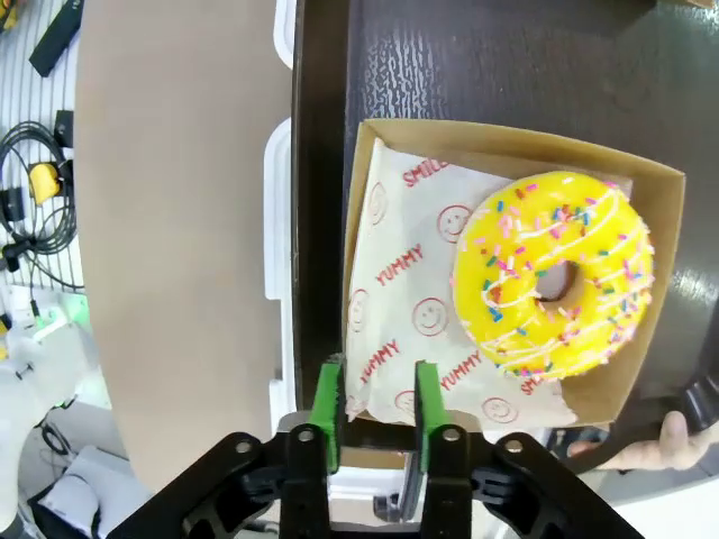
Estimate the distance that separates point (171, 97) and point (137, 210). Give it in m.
0.13 metres.
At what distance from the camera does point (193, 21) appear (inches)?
13 inches.
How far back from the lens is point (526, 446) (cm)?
9 centimetres.
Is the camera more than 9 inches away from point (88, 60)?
Yep.
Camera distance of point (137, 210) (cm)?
40 centimetres.
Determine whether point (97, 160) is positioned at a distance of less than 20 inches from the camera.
Yep.
